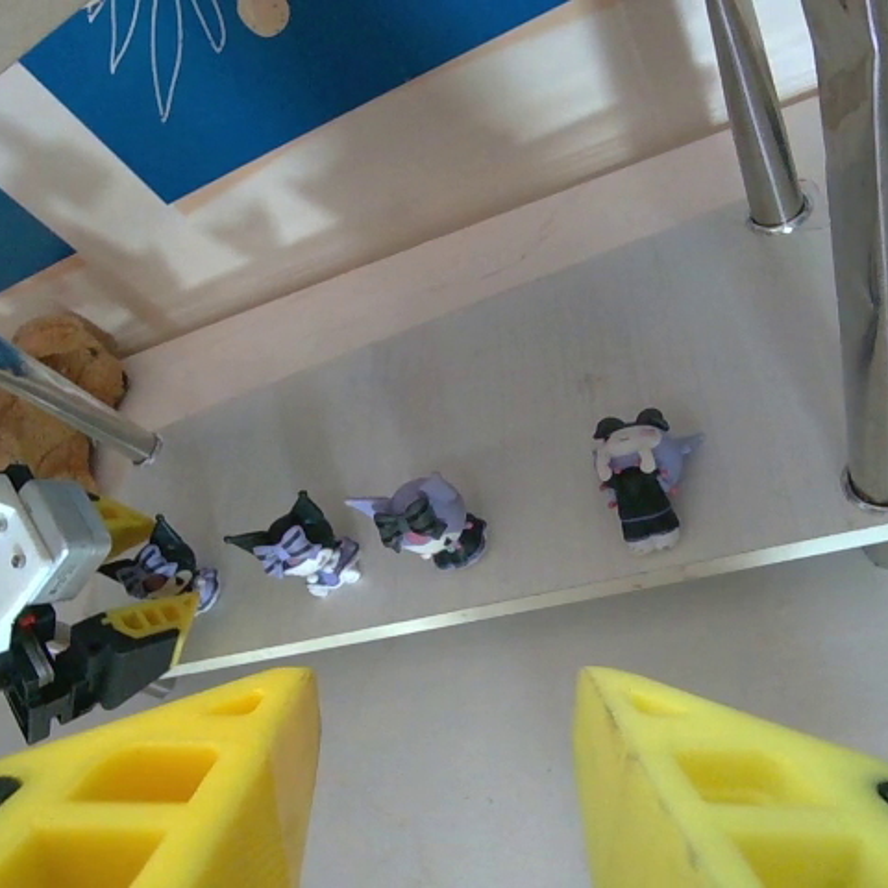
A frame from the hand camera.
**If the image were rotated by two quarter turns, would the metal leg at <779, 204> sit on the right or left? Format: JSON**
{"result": "left"}

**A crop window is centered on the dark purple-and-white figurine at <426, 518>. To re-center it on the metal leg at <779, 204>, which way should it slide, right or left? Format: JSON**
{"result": "right"}

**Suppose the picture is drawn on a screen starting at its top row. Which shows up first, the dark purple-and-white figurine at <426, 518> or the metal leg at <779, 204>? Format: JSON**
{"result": "the metal leg"}

